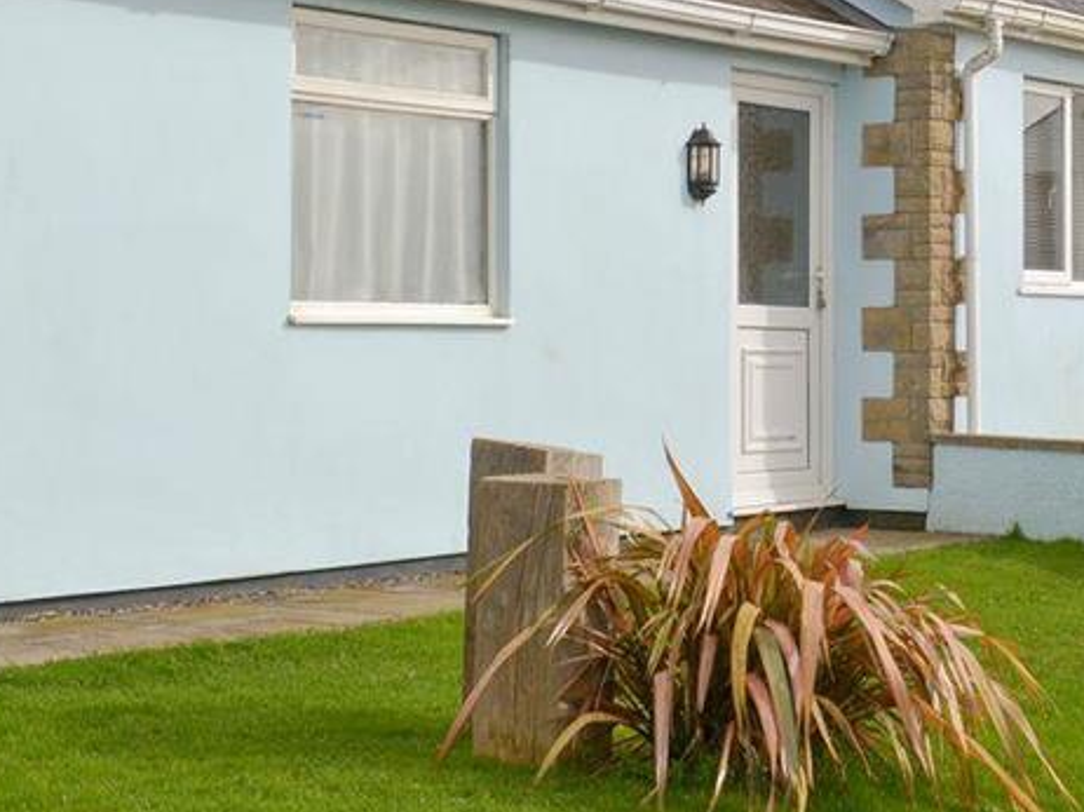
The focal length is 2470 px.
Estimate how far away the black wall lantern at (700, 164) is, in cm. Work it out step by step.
Endpoints: (703, 126), (703, 202)
Physical size ≈ 38.9 cm
Apparent size = 202 - 126 = 76 px
Depth = focal length × physical size / apparent size = 2470 × 38.9 / 76 = 1264.2 cm
